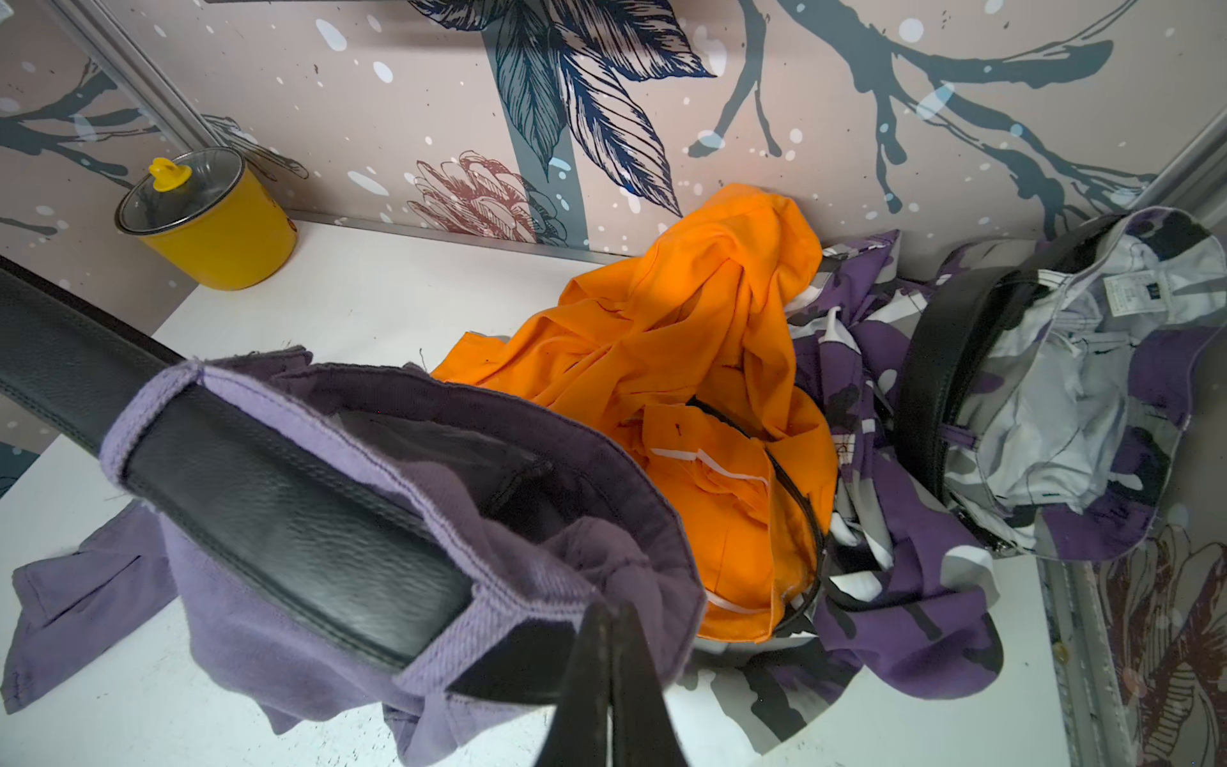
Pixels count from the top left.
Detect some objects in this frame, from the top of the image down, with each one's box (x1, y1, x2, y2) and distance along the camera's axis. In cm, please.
1. yellow container: [116, 148, 297, 290]; 56.4 cm
2. orange pants: [433, 185, 837, 641]; 43.1 cm

